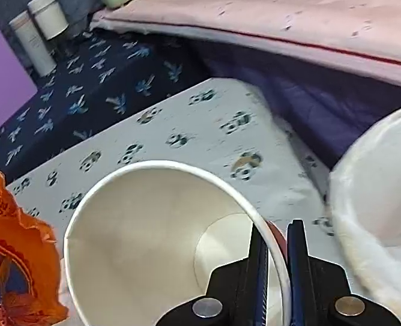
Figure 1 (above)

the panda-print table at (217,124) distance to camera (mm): 432
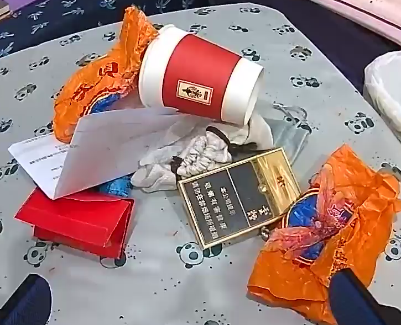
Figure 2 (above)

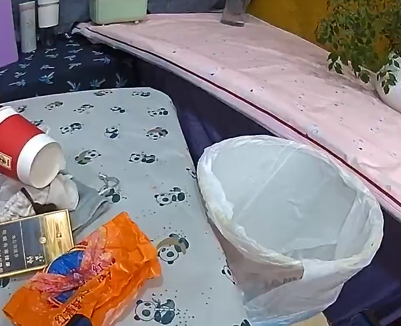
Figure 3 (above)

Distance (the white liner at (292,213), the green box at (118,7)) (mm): 886
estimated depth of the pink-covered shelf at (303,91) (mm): 645
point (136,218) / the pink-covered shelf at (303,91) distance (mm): 475
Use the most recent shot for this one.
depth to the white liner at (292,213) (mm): 532
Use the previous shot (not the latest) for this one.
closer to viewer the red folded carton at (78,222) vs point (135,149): red folded carton at (78,222)
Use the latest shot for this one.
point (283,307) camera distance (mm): 321
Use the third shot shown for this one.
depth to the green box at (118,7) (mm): 969
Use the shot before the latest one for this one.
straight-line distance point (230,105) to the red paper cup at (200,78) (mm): 30
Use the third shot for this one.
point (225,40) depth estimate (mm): 927
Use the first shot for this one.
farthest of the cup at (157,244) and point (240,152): point (240,152)
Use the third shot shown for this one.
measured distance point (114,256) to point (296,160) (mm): 329
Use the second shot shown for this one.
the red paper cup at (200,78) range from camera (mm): 248
